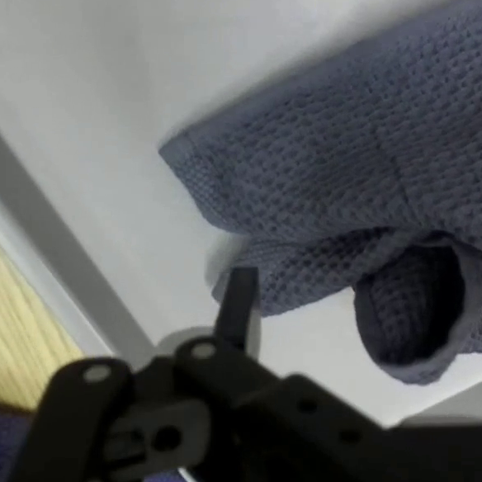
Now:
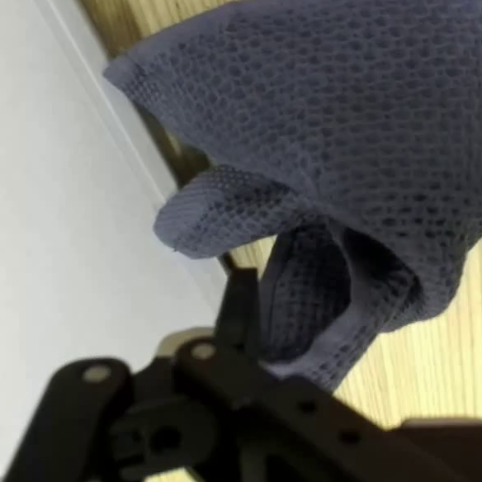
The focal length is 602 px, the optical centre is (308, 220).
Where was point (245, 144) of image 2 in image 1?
moved
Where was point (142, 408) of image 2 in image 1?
on the gripper
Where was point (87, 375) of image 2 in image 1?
on the gripper
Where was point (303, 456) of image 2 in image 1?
on the gripper
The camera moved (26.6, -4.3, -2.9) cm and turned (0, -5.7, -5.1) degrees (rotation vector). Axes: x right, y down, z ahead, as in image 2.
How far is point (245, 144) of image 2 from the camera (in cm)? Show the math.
Same point in image 1: it moved, so can't triangulate
Estimated depth ≈ 20.8 cm
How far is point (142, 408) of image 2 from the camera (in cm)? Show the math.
Same point in image 1: it moves with the camera, so can't triangulate
Estimated depth ≈ 10.5 cm
